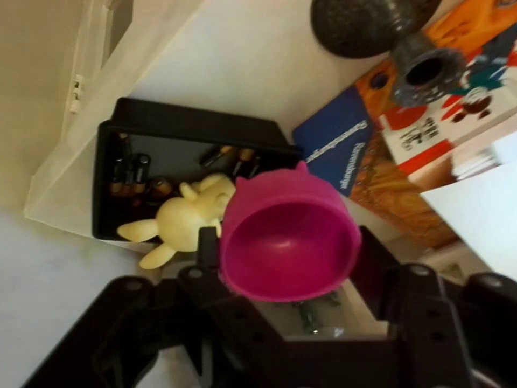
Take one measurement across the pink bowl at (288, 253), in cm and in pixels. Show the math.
Physical span ≈ 5.7 cm
Edges: (267, 172), (303, 300)
Apparent span = √((303 − 267)² + (300 − 172)²) = 133 px
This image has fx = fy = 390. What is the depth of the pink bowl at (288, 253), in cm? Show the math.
Distance from the camera = focal length × physical span / apparent span = 390 × 5.7 / 133 = 16.7 cm
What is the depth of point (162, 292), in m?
0.122
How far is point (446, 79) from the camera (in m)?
0.233
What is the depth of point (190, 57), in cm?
30.1
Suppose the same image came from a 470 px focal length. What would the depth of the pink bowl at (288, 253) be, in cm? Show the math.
Distance from the camera = focal length × physical span / apparent span = 470 × 5.7 / 133 = 20.1 cm
